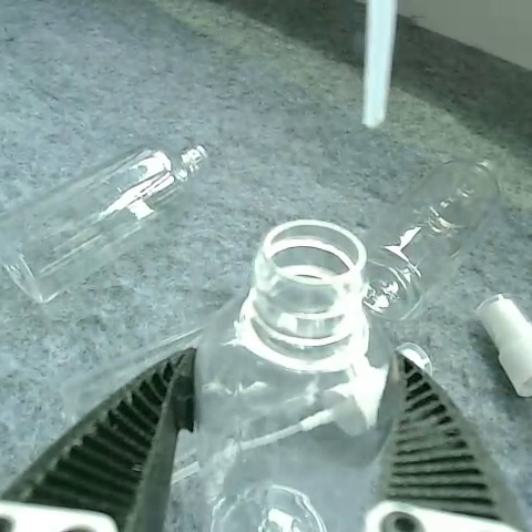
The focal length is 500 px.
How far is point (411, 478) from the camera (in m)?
0.09
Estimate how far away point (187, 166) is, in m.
0.29
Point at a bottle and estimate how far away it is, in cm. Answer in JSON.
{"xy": [67, 233], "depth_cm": 25.2}
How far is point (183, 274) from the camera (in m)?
0.24
